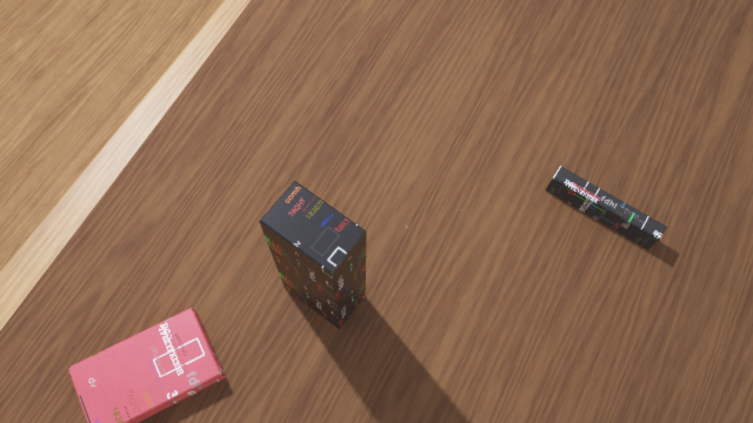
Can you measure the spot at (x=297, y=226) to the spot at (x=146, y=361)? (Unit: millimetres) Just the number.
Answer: 141
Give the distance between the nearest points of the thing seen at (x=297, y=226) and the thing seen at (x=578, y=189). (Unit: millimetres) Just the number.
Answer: 134
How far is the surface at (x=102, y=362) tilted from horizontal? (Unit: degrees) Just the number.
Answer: 0
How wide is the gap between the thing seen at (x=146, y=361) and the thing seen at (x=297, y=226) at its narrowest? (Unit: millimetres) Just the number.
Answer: 52
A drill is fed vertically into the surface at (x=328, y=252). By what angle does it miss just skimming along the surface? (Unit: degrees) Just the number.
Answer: 90
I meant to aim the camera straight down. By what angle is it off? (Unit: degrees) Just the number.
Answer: 22
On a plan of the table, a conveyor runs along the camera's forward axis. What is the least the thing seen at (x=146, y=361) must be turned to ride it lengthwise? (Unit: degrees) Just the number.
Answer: 59
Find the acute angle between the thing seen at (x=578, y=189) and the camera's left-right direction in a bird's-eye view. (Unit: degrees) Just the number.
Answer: 34
